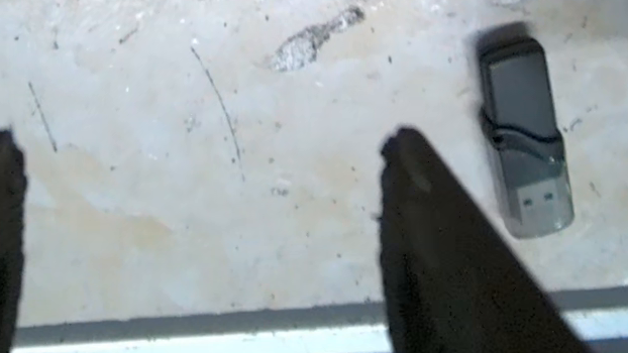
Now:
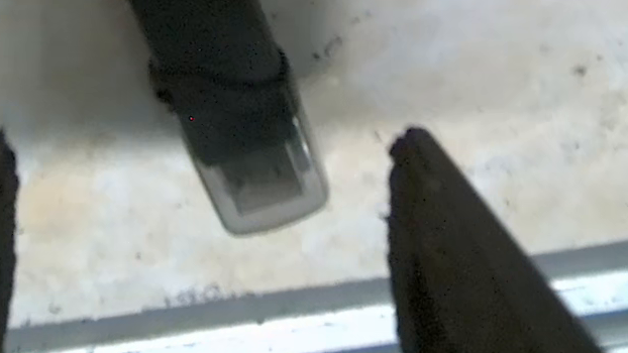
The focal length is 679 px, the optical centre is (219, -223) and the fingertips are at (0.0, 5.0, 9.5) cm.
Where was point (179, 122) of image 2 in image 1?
[499, 158]
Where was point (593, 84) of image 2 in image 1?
out of view
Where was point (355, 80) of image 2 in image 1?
[584, 147]
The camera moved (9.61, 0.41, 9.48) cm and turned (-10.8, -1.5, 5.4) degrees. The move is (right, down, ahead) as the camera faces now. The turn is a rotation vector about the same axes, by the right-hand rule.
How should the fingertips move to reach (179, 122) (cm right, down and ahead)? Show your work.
In image 1: (499, 158)
Lens distortion: small
Corrected for the turn = (499, 158) rotated by (10.8, 1.5, -5.4) degrees = (524, -18)
Parallax in x = 524 - 179 = 345 px
Pixels from centre = 524 - 219 = 305 px
Depth = (focal length * move right - pixels from centre * move ahead) / parallax = (679 * 9.61 - 305 * 9.48) / 345 = (6525.19 - 2891.4) / 345 = 3633.79 / 345 = 10.5 cm
Right of the camera ≈ -0.6 cm
Down from the camera ≈ 5.0 cm
Offset = (right, down, depth) - fingertips = (-0.6, 5.0, 10.5) - (0.0, 5.0, 9.5) = (-0.6, 0.0, 1.0) cm
Between the fingers? maybe
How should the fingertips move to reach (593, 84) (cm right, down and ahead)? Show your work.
In image 1: out of view, so can't triangulate
Estimated depth ≈ 11.7 cm
Right of the camera ≈ 6.5 cm
Down from the camera ≈ 5.0 cm
Offset = (right, down, depth) - fingertips = (6.5, 5.0, 11.7) - (0.0, 5.0, 9.5) = (6.5, 0.0, 2.2) cm
Between the fingers? no
